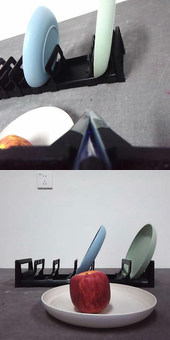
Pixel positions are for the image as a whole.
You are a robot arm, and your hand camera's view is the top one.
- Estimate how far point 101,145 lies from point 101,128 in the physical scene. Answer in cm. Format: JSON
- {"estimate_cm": 1.7}
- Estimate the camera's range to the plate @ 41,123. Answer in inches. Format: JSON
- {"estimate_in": 14.1}
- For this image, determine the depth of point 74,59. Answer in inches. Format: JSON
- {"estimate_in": 18.9}
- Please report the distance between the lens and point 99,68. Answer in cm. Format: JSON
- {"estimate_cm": 31.0}
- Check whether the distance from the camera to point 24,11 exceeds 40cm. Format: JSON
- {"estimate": true}
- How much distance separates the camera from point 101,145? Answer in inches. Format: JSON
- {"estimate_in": 3.2}
